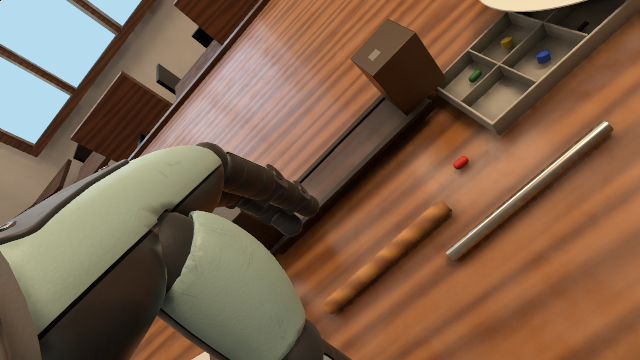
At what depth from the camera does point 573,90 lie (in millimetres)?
442

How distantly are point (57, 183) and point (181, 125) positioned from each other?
310.6cm

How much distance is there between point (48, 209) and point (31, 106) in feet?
15.09

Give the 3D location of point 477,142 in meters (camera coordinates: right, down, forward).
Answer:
(0.216, -0.051, 0.496)

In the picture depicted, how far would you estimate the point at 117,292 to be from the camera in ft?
0.19

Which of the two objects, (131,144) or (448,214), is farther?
(131,144)

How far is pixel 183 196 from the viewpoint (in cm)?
8.5

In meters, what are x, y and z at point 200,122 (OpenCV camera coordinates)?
(-0.409, -0.197, 1.238)

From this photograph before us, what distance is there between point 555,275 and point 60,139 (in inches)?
189.13

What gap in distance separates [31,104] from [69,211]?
4.59 metres

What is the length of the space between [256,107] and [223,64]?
47.0 centimetres

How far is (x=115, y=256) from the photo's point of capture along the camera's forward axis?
0.198 ft

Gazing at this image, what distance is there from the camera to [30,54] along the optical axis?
3367 mm

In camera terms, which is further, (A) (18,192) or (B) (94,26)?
(A) (18,192)

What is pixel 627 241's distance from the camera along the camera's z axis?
0.34m

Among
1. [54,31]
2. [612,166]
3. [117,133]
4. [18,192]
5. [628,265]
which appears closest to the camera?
[628,265]

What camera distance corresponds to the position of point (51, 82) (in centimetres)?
353.4

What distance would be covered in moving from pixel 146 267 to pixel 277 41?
45.46 inches

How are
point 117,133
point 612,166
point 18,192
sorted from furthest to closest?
point 18,192, point 117,133, point 612,166

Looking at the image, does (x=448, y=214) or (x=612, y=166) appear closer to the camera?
(x=612, y=166)

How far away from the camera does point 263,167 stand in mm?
146

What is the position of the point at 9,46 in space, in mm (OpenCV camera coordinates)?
(-2813, -1209, 3281)

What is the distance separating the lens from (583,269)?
13.91 inches
